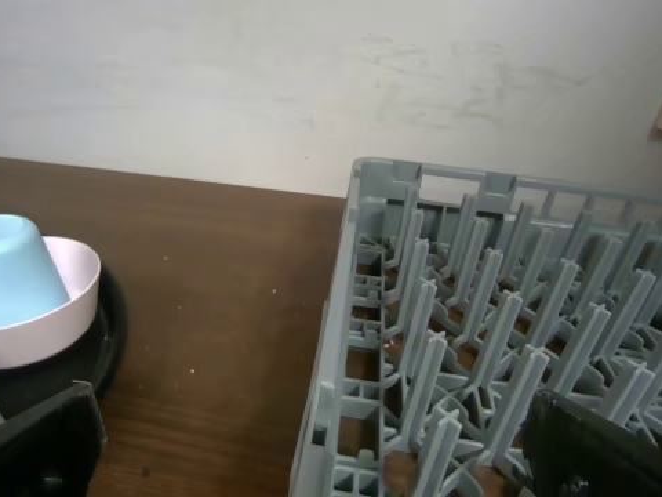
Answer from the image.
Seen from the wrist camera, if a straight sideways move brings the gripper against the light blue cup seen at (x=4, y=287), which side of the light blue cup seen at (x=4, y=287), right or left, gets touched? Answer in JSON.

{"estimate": "right"}

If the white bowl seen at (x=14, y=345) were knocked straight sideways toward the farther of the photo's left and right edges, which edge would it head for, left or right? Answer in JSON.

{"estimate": "right"}

